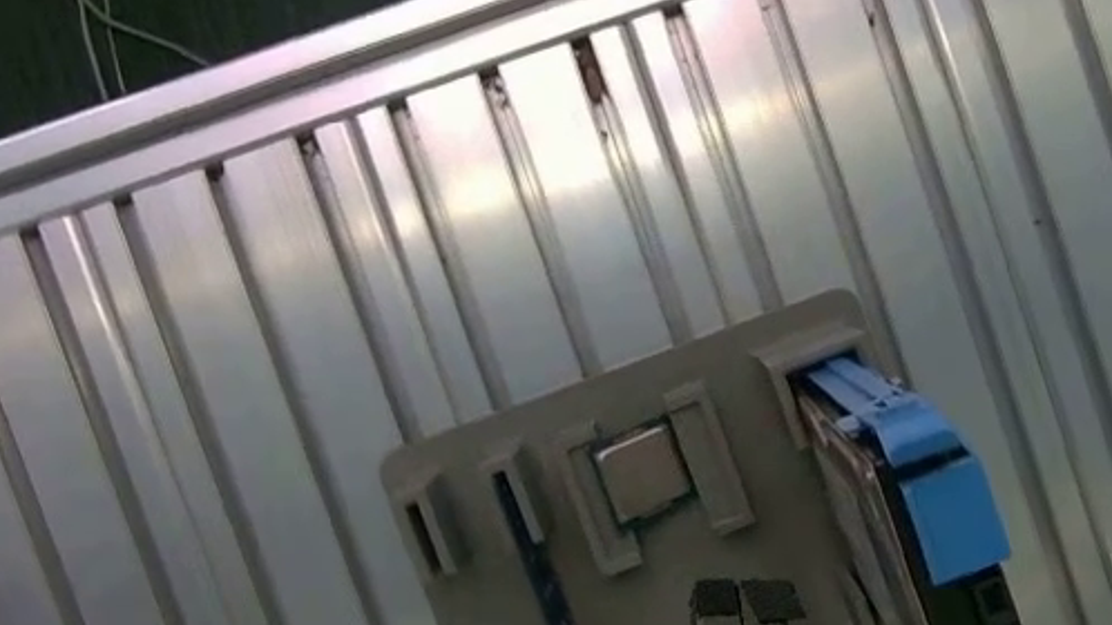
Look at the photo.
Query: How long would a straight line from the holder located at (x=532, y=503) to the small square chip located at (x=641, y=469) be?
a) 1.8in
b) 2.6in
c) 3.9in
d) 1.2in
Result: a
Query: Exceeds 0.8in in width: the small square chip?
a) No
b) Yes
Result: b
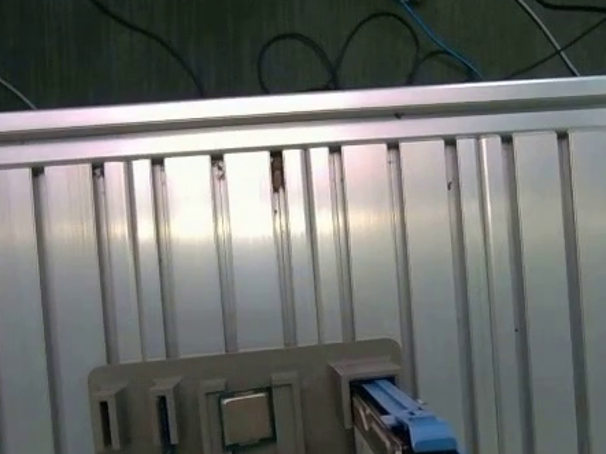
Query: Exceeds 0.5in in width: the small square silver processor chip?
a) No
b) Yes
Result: b
